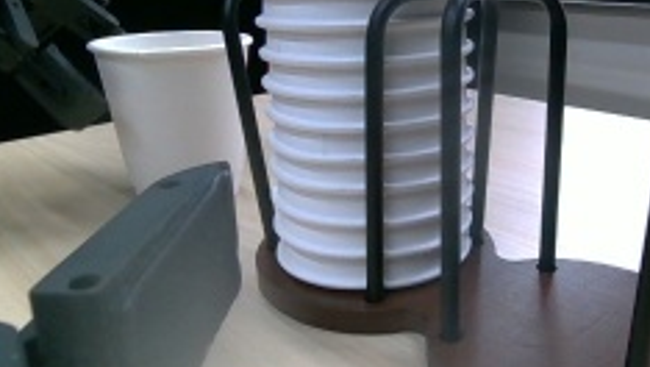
I'd like the distance from the camera to point column 54, row 254.
0.325 m
I'd like the distance from the camera to point column 281, row 82.
0.229 m
I'd like the distance from the camera to point column 409, row 9.
0.207 m
I'd like the distance from the camera to point column 37, row 240.
0.343 m
I'd like the distance from the camera to point column 223, row 340.
0.241 m
I'd like the distance from the camera to point column 251, row 265.
0.297 m
